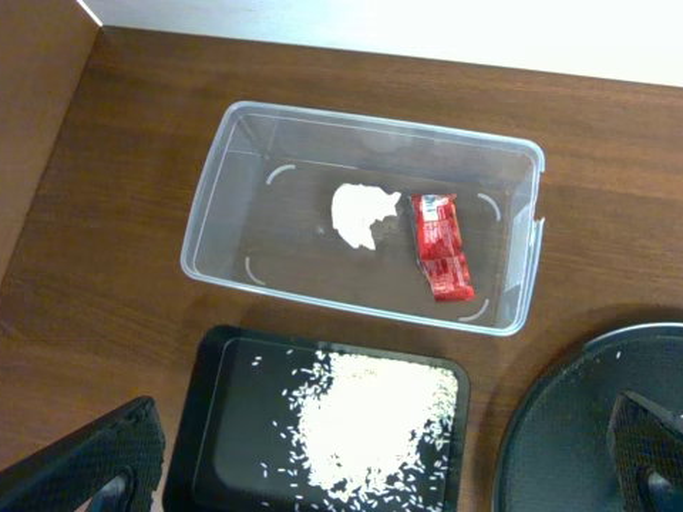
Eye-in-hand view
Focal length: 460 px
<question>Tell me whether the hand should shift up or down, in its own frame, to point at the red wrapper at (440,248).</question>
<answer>down</answer>
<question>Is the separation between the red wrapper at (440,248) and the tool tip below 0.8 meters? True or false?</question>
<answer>True</answer>
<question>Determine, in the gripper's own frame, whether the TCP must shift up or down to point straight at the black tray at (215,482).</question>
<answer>down</answer>
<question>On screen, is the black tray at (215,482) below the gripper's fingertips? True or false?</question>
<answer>True</answer>
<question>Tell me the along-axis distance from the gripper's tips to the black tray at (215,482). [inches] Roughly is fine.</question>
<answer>10</answer>
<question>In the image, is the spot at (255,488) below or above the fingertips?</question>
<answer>Below</answer>
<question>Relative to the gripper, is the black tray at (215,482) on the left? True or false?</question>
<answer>True</answer>
